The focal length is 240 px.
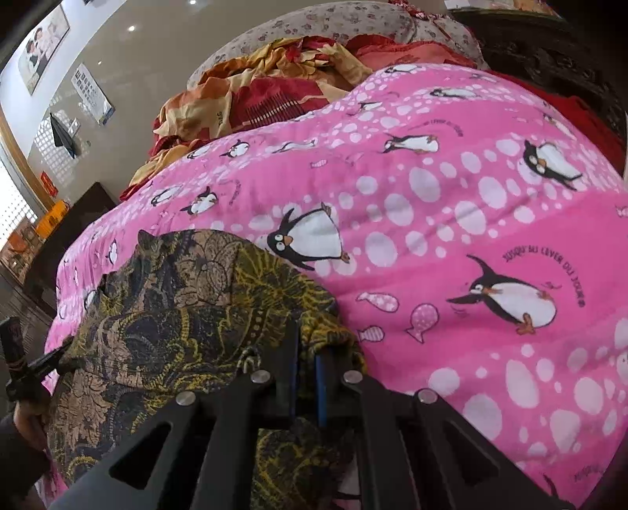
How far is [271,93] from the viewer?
20.02 inches

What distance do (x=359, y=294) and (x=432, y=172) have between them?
0.089m

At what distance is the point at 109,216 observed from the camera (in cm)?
36.7

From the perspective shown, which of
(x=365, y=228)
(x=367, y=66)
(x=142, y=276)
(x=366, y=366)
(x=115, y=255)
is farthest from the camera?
(x=367, y=66)

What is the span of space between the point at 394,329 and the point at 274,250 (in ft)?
0.309

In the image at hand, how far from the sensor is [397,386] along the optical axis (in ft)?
0.295

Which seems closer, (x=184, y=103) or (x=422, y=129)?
(x=422, y=129)

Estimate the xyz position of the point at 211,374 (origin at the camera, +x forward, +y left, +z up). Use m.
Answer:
(0.118, 0.051, -0.059)

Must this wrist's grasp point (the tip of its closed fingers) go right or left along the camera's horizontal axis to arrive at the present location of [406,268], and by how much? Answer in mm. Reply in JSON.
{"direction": "right", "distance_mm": 56}

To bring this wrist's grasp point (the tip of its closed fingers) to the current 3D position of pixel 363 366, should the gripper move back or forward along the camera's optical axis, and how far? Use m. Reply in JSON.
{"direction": "back", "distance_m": 0.035}

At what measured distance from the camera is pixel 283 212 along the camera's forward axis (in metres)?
0.170

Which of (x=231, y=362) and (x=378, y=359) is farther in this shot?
(x=231, y=362)

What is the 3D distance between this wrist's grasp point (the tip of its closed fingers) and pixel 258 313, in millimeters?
29

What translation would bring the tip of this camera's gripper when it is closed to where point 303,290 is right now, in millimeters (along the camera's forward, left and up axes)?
(2, 1, 24)

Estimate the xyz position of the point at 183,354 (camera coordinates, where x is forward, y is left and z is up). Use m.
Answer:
(0.124, 0.071, -0.051)

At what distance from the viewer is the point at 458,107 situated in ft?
0.455

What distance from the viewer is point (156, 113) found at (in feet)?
3.043

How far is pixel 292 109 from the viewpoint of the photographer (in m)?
0.514

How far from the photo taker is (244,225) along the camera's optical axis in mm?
175

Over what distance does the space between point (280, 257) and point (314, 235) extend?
2.7 centimetres

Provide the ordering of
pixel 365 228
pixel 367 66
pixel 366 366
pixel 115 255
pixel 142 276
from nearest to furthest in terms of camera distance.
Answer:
pixel 366 366 < pixel 365 228 < pixel 142 276 < pixel 115 255 < pixel 367 66

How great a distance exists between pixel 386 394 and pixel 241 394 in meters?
0.047

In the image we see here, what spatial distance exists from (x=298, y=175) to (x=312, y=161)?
17mm

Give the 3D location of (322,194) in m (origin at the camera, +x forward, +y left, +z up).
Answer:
(0.159, -0.013, 0.051)

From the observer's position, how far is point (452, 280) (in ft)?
0.337

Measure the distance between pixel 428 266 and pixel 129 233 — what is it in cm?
32.3

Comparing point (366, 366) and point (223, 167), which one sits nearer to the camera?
point (366, 366)
